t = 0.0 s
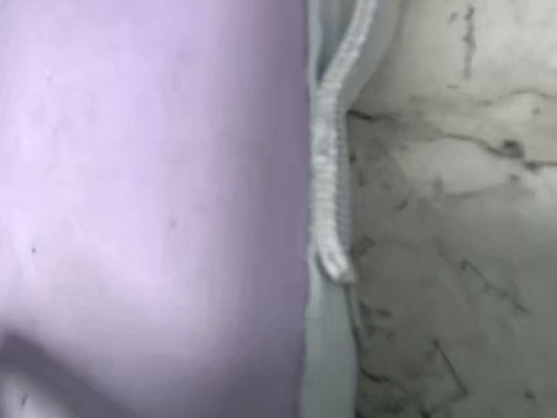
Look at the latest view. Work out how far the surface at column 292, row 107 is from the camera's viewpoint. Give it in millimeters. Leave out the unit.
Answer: 76
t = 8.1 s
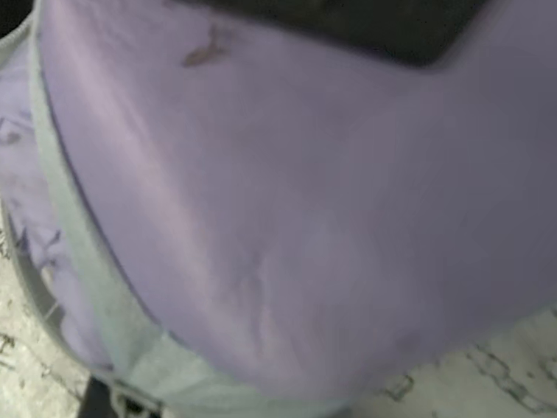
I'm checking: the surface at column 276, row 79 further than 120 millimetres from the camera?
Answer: no
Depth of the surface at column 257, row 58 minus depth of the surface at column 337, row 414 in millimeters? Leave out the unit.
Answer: -65
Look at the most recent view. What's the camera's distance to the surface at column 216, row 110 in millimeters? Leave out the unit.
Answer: 62
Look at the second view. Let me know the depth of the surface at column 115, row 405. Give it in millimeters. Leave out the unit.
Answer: 84
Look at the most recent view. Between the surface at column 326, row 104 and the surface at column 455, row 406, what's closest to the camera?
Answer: surface at column 326, row 104
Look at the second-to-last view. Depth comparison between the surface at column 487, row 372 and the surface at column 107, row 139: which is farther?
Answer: surface at column 487, row 372
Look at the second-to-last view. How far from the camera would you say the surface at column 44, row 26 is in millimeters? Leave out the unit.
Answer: 79
